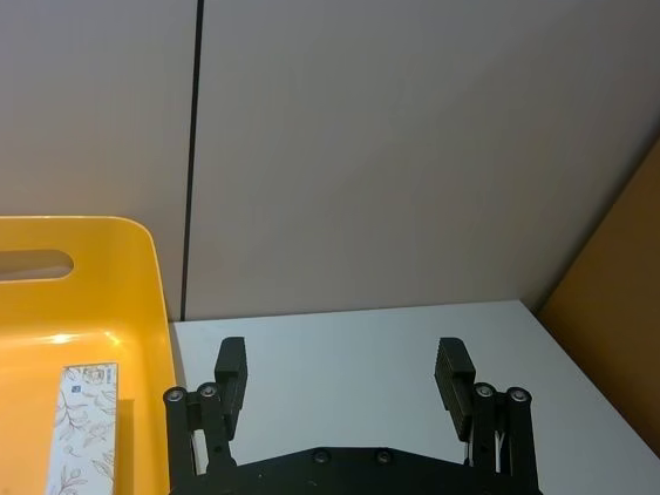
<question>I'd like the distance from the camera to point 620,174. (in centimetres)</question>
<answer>Roughly 49.9 cm.</answer>
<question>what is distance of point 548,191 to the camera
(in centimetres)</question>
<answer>Maybe 48.3 cm.</answer>
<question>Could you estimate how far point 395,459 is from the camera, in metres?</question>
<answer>About 0.117 m from the camera.</answer>
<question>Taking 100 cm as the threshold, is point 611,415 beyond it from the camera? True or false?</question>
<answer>False</answer>
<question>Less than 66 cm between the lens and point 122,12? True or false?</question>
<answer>True</answer>
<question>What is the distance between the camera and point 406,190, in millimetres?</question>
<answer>Roughly 426 mm.</answer>
